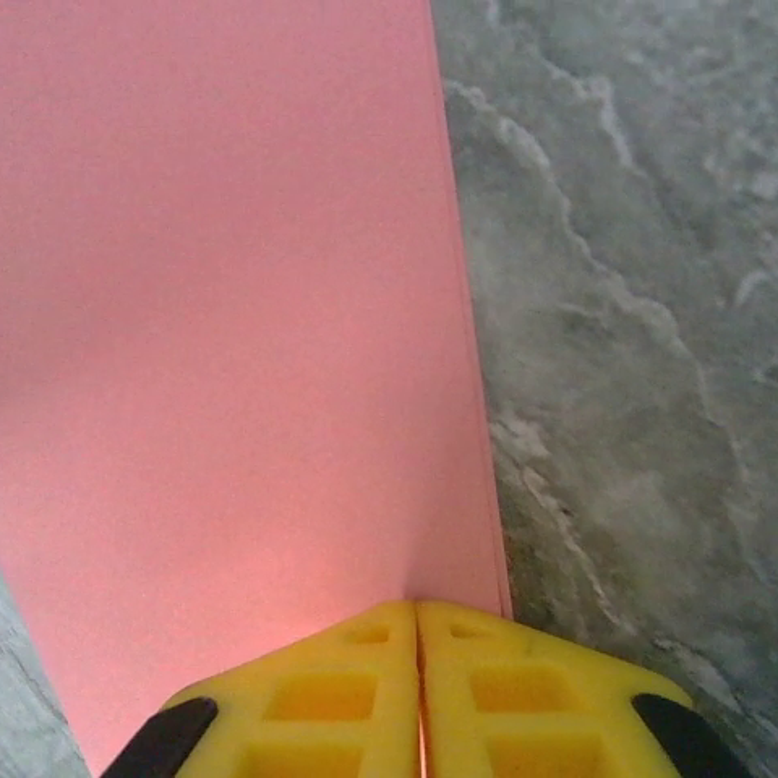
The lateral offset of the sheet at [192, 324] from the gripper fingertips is 0.034 m to the left.
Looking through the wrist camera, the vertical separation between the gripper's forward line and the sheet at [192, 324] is 0.041 m up.
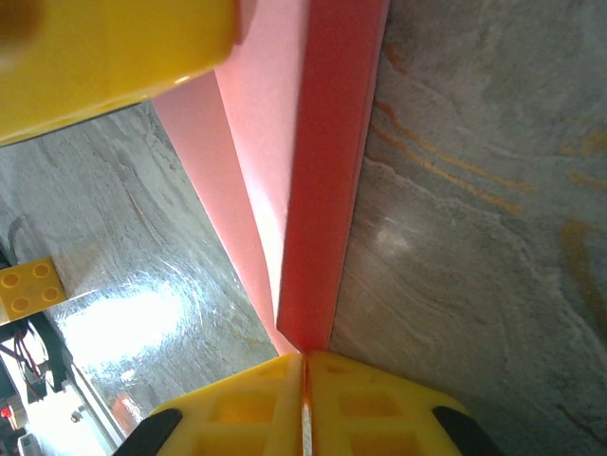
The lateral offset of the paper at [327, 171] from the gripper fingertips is 0.003 m to the right.
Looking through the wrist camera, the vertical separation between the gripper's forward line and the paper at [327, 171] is 0.051 m up.
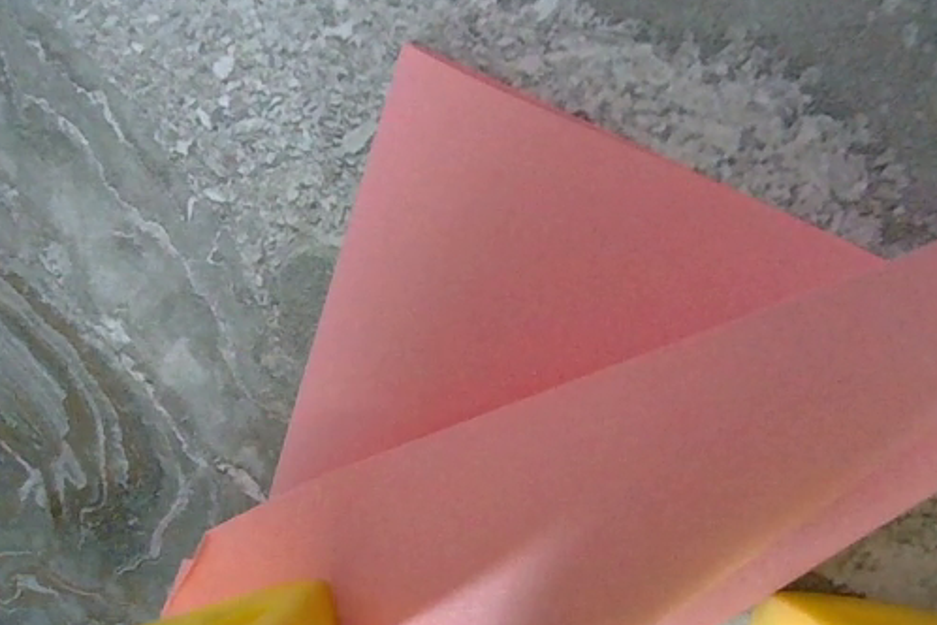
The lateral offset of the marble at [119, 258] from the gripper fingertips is 0.069 m to the left.
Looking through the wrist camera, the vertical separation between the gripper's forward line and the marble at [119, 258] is 0.034 m up.
